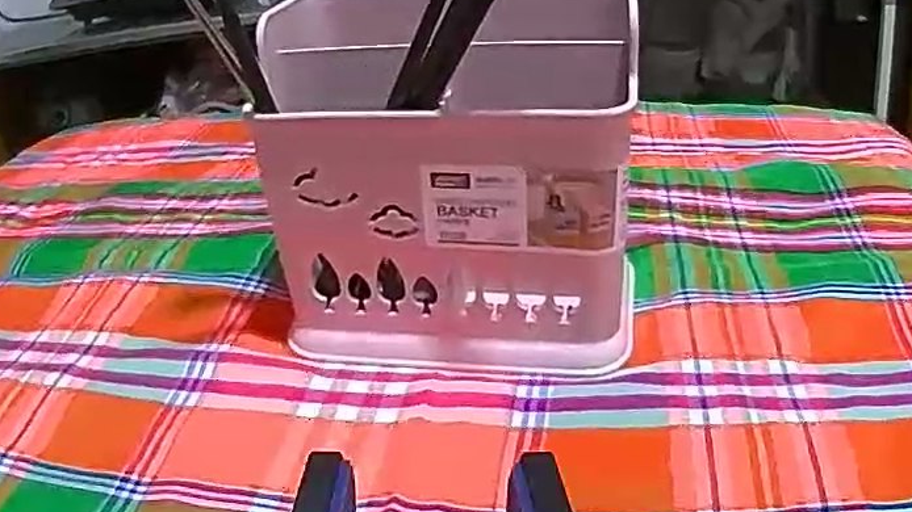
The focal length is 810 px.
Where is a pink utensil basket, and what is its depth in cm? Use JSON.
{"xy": [463, 233], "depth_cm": 30.0}
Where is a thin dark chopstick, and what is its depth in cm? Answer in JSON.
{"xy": [258, 91], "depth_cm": 29.0}
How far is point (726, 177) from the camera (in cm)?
45.3
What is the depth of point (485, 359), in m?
0.323
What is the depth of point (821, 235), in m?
0.382
